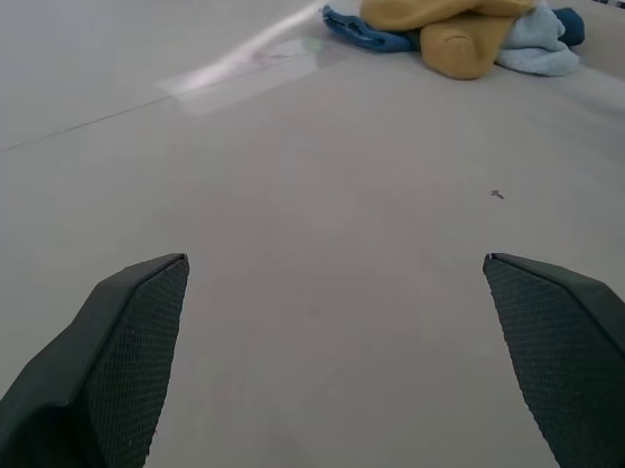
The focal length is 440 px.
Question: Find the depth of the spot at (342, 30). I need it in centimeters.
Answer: 41.7

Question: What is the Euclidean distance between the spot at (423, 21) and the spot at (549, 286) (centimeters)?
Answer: 39.7

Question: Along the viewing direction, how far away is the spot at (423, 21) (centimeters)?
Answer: 41.3

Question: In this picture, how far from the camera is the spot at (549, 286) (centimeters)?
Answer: 8.1

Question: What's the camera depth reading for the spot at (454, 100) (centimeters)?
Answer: 35.9

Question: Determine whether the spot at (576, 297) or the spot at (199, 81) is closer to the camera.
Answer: spot at (576, 297)

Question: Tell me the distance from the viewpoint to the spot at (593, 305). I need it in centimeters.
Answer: 7.2

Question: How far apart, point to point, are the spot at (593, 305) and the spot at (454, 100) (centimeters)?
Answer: 31.9

